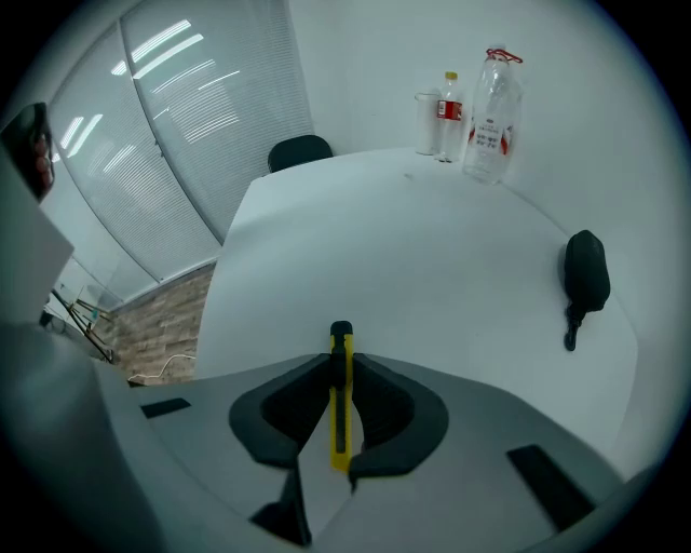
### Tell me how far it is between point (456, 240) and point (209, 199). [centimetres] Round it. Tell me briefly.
That's roughly 170 cm.

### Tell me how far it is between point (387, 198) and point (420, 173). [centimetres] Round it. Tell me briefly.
That's roughly 15 cm.

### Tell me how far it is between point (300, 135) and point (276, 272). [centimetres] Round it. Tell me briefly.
That's roughly 131 cm.

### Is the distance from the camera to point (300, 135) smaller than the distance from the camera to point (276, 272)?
no

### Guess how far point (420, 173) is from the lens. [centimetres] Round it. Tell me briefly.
About 32 cm.

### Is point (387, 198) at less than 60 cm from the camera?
yes

